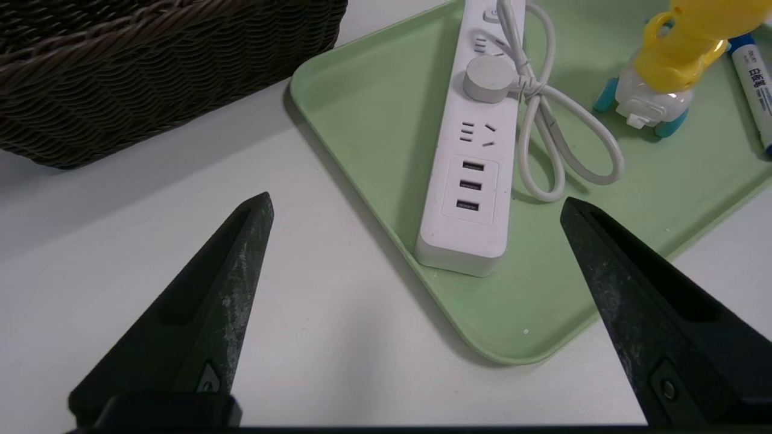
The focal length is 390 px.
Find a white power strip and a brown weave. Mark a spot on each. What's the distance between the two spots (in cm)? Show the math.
White power strip: at (465, 223), depth ≈ 21.4 cm
Brown weave: at (119, 67), depth ≈ 21.1 cm
Gap in the image plane ≈ 20.9 cm
Depth gap = 21.4 - 21.1 = 0.3 cm
Straight-line distance = sqrt(gap in the image plane^2 + depth gap^2) = sqrt(20.9^2 + 0.3^2) = 20.9 cm
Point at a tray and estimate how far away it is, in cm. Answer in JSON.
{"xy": [368, 89], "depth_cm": 30.4}
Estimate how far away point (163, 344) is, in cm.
6.8
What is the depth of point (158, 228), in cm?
25.1
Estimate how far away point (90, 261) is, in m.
0.240
